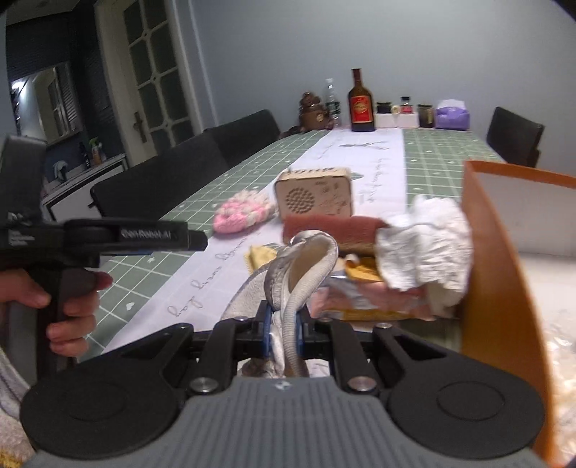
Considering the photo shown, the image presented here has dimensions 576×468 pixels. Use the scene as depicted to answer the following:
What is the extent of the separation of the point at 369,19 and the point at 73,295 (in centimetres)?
125.7

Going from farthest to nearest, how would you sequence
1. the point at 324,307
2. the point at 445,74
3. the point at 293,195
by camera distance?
the point at 445,74 > the point at 293,195 > the point at 324,307

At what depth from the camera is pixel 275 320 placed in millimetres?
111

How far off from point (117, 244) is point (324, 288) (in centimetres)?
16.7

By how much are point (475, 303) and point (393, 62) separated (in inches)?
43.11

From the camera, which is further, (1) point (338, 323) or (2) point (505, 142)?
(2) point (505, 142)

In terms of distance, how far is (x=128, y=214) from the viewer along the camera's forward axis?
50.9 cm

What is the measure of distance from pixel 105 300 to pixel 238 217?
243mm

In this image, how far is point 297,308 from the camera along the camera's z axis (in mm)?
114

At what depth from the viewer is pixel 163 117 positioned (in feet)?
5.214

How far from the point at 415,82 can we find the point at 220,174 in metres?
0.872

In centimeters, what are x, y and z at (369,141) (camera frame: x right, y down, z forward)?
(27.6, -32.4, 79.8)

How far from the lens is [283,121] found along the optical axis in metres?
1.209

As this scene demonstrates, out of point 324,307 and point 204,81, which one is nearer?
point 324,307

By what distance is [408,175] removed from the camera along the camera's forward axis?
511mm

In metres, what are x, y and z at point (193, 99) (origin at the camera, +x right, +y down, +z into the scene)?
(-0.501, -0.791, 1.296)

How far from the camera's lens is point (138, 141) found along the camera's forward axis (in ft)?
5.753

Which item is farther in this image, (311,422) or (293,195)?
(293,195)

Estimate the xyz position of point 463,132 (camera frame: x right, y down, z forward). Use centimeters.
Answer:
(69.0, -42.3, 81.0)

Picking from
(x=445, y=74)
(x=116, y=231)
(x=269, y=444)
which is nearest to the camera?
(x=269, y=444)

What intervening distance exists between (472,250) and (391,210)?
219mm

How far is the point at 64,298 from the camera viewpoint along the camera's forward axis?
0.466 ft

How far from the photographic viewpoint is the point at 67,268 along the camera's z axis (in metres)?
0.141
